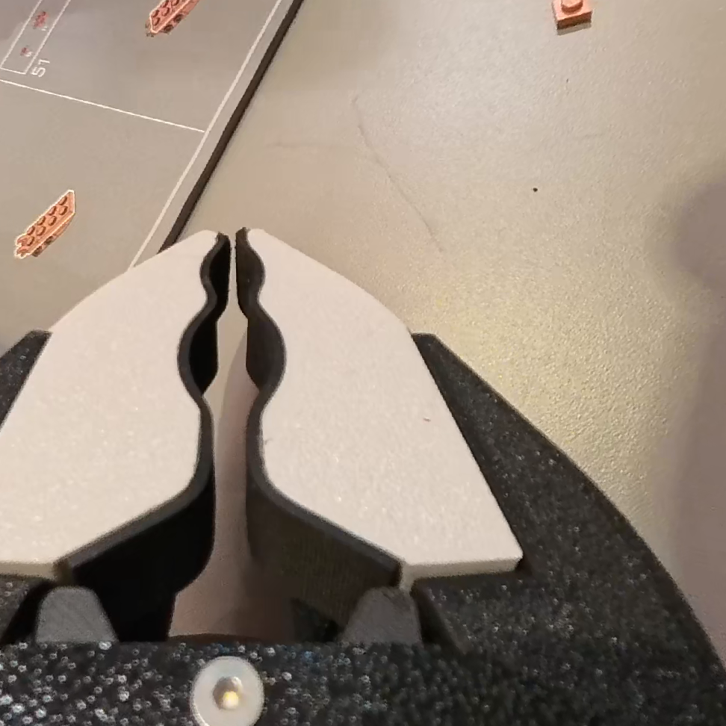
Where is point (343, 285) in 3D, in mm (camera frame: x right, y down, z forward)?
(-4, -14, 107)

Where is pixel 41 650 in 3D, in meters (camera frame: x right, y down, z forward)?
(-0.028, 0.025, 0.051)

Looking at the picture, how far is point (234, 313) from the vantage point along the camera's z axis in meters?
0.163

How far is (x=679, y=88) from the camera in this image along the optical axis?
153mm

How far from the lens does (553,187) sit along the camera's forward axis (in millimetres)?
153

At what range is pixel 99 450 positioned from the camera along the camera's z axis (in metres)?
0.071

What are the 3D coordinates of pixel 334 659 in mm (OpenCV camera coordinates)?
(-3, 25, 56)

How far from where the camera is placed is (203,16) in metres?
0.190

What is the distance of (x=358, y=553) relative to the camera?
0.224 feet

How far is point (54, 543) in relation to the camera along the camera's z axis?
0.062 m

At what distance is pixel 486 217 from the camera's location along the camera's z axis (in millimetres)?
155

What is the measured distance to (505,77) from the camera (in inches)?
6.41
